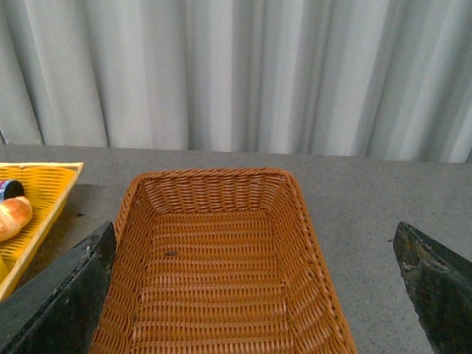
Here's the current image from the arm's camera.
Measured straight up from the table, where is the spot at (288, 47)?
0.210 m.
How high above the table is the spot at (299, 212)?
0.065 m.
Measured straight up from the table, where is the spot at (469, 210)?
0.000 m.
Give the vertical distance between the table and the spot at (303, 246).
0.055 m.
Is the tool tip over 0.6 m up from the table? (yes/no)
No.
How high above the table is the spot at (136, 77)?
0.157 m.
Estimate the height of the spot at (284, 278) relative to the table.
0.016 m.
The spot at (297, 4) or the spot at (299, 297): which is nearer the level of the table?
The spot at (299, 297).
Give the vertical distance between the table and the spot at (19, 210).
0.036 m.
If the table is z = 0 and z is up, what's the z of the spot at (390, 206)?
0.000 m.
